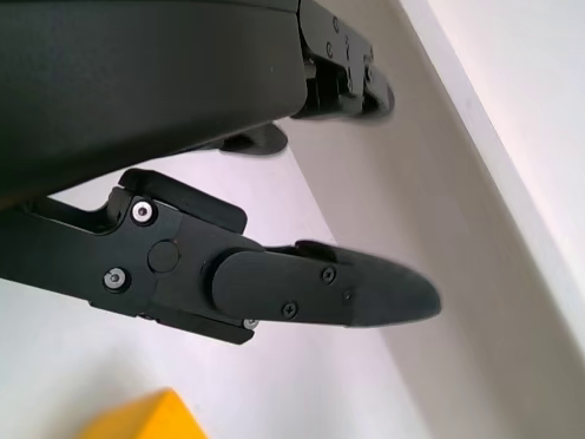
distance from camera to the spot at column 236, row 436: 26.9 cm
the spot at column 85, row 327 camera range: 21.1 cm
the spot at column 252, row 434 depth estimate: 28.2 cm
